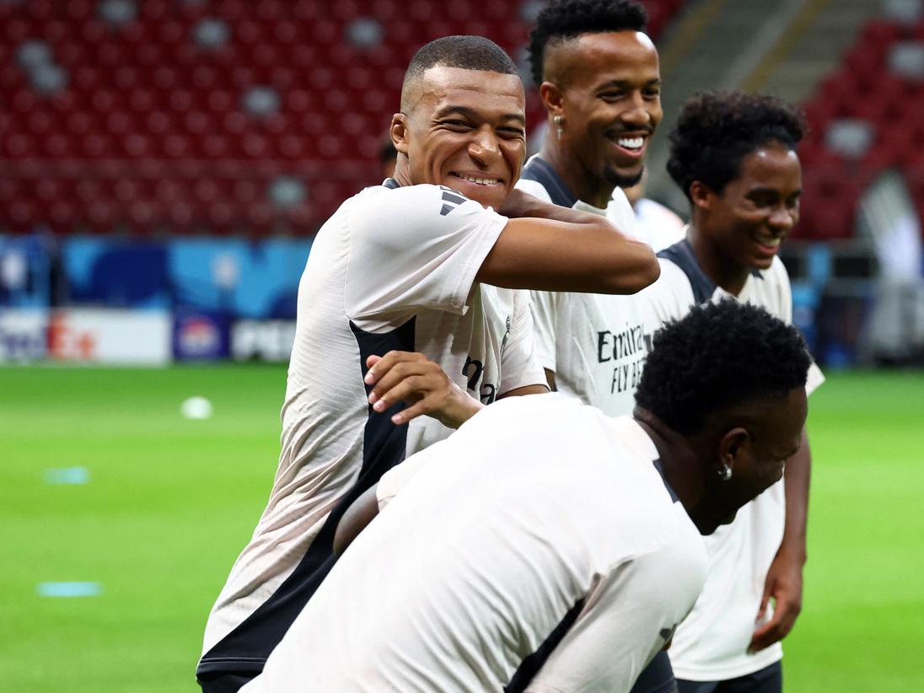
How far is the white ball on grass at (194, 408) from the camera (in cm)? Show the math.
Endpoints: (180, 408), (212, 408)
Actual size ≈ 32.6 cm
Size in pixels = 212 − 180 = 32 px
Focal length ≈ 3090 px
Depth = focal length × actual size ÷ size in pixels = 3090 × 32.6 ÷ 32 = 3147.9 cm
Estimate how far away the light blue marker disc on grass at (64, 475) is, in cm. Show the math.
Endpoints: (44, 475), (89, 475)
Actual size ≈ 33.2 cm
Size in pixels = 89 − 44 = 45 px
Depth = focal length × actual size ÷ size in pixels = 3090 × 33.2 ÷ 45 = 2279.7 cm
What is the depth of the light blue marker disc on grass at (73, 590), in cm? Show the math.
Endpoints: (36, 589), (102, 589)
Actual size ≈ 32.6 cm
Size in pixels = 102 − 36 = 66 px
Depth = focal length × actual size ÷ size in pixels = 3090 × 32.6 ÷ 66 = 1526.3 cm
